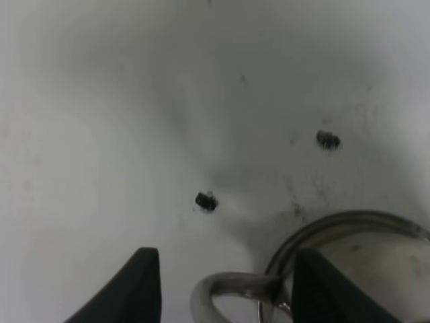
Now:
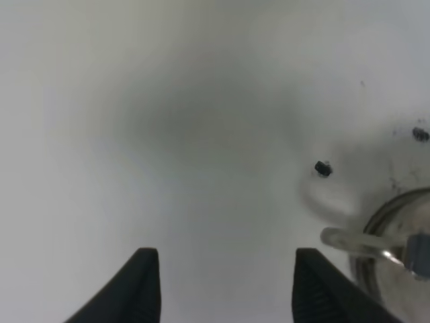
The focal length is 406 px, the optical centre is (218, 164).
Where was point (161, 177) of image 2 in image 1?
[15, 240]
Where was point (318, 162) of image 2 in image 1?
[199, 194]
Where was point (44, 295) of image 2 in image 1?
out of view
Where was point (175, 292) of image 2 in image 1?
out of view
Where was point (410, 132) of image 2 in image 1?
[313, 138]
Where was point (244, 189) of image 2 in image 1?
[114, 241]
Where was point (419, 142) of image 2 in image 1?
[326, 151]
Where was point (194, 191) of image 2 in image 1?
[56, 251]
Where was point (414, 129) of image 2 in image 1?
[319, 133]
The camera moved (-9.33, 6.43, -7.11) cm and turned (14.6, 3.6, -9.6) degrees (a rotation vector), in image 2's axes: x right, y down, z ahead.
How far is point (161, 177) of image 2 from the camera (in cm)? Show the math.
Match in image 1: (15, 240)
Lens distortion: small
Corrected for the turn = (15, 240) rotated by (-14.6, -3.6, 9.6) degrees = (-55, 317)
Disparity in x = -55 - 161 = -216 px
Pixels from centre = -55 - 218 = -273 px
Depth = (focal length * move right - pixels from centre * move ahead) / disparity = (406 * (-9.33) - (-273) * (-7.11)) / (-216) = (-3787.98 - 1941.03) / (-216) = -5729.01 / (-216) = 26.5 cm
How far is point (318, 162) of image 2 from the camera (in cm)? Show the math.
Match in image 1: (199, 194)
Lens distortion: small
Corrected for the turn = (199, 194) rotated by (-14.6, -3.6, 9.6) degrees = (158, 296)
Disparity in x = 158 - 318 = -160 px
Pixels from centre = 158 - 218 = -60 px
Depth = (focal length * move right - pixels from centre * move ahead) / disparity = (406 * (-9.33) - (-60) * (-7.11)) / (-160) = (-3787.98 - 426.6) / (-160) = -4214.58 / (-160) = 26.3 cm
